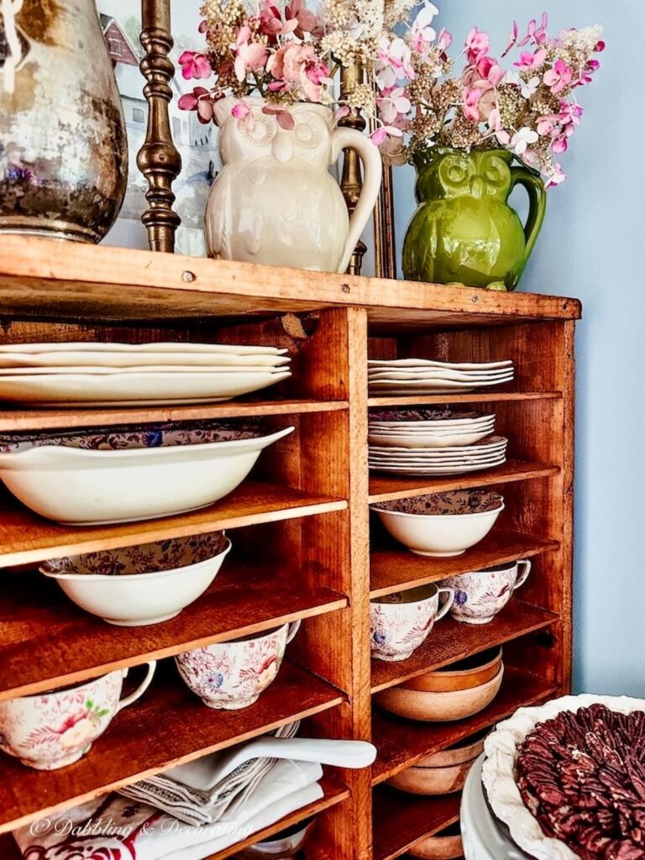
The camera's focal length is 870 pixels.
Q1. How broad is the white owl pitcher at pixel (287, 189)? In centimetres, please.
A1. 19.6 centimeters

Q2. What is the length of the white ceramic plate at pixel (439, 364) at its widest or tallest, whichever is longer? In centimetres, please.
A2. 17.1 centimeters

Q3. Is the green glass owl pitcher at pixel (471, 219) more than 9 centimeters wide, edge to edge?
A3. yes

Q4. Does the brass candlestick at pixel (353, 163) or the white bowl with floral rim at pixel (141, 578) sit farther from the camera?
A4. the brass candlestick

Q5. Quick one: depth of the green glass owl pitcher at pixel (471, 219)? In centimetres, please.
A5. 107.9 centimeters

